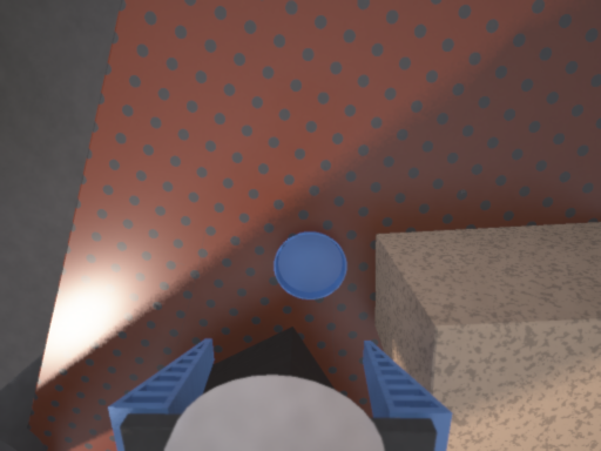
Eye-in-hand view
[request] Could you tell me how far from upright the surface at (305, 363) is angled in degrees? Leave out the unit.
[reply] 0
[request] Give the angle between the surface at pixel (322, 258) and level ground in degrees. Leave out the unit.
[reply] 0
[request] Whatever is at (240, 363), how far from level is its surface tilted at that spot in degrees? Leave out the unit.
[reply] 90
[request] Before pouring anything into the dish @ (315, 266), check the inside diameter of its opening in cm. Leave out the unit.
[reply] 5.1
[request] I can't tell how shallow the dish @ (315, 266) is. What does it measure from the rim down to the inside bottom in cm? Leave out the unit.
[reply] 0.6
